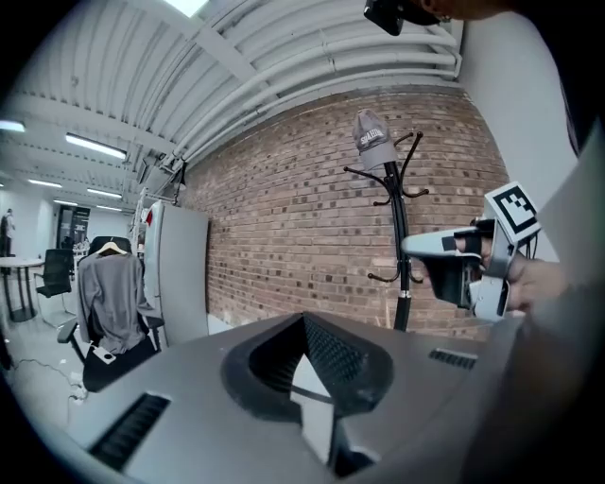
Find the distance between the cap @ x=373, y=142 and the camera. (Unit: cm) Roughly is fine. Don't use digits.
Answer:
forty centimetres
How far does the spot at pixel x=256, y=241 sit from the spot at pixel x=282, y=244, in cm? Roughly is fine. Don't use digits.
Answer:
twenty-six centimetres
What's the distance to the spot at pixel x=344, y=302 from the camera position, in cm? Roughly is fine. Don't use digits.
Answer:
eighty-four centimetres
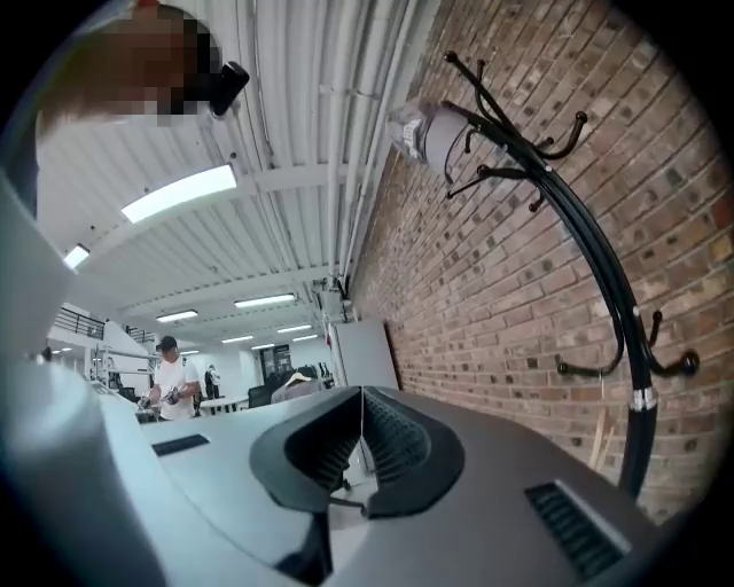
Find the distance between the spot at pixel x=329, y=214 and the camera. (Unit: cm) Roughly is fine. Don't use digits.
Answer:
one hundred sixty-nine centimetres
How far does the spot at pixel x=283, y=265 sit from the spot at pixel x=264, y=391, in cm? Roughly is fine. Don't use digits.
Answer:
two hundred twenty-one centimetres
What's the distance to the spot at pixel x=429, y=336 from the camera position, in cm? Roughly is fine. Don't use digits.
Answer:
one hundred fourteen centimetres
